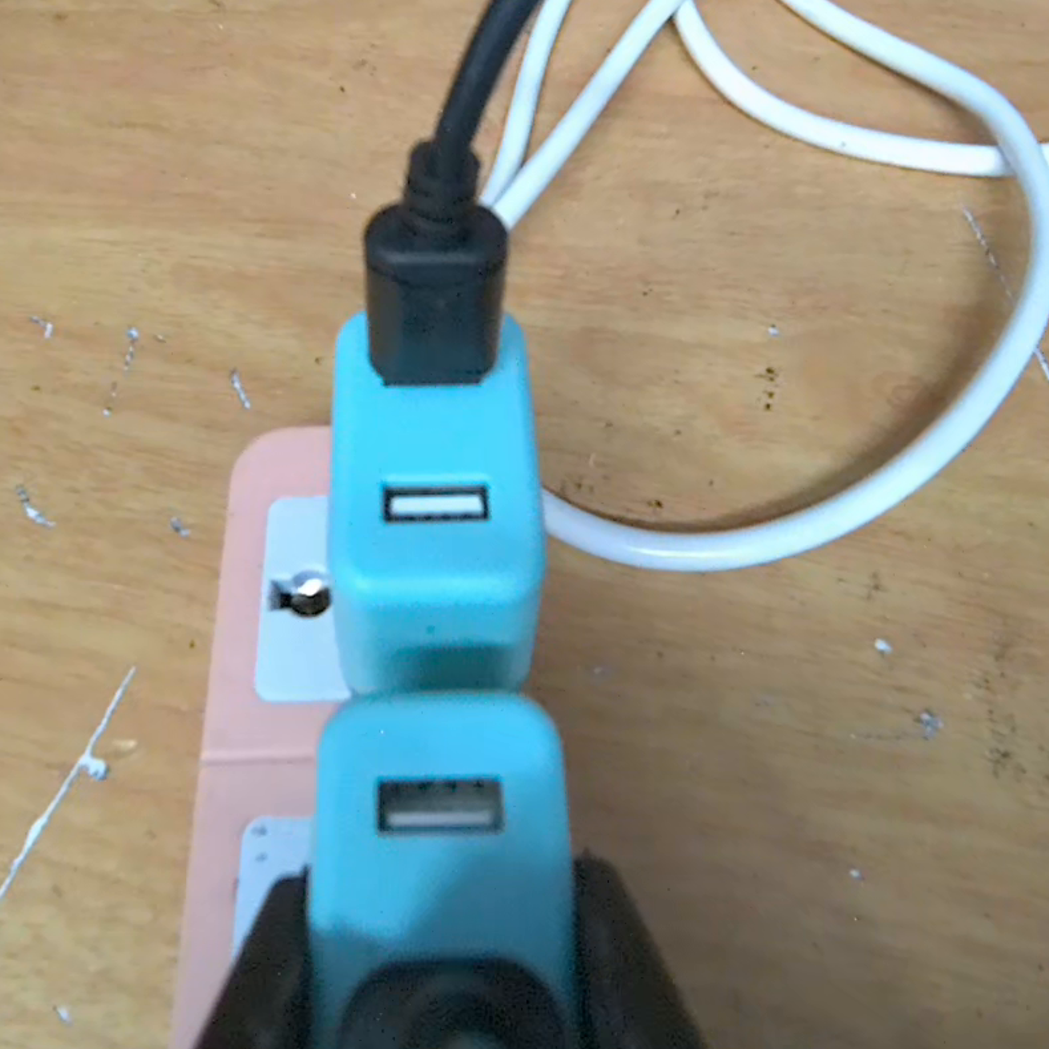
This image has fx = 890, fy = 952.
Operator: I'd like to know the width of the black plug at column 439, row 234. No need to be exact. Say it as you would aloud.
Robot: fifteen millimetres
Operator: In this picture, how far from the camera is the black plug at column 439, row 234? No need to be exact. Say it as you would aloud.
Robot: ninety-eight millimetres
